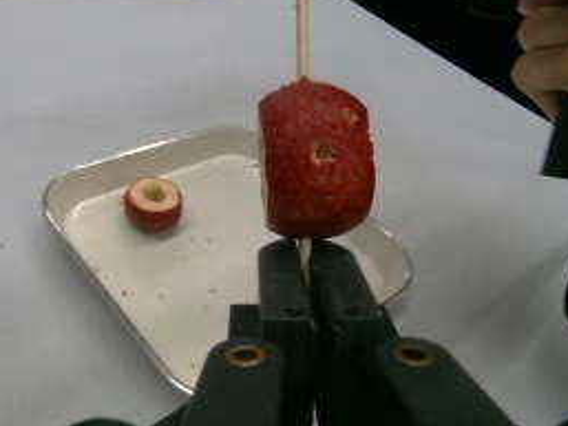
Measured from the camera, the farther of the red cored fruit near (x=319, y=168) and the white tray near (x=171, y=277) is the white tray.
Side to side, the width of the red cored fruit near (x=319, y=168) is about two centimetres.
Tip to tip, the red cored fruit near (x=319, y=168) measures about three centimetres.
